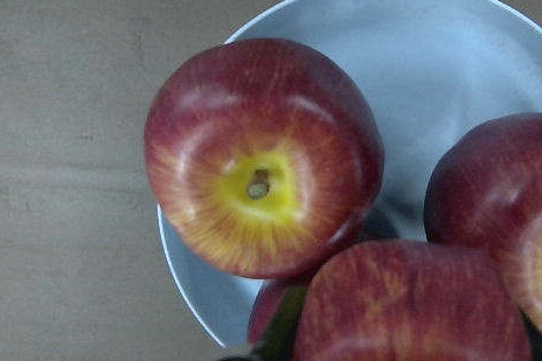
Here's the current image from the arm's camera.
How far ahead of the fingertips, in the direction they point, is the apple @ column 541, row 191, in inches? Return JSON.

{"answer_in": 0.2}

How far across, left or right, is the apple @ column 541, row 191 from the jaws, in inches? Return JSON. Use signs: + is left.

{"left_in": -1.7}

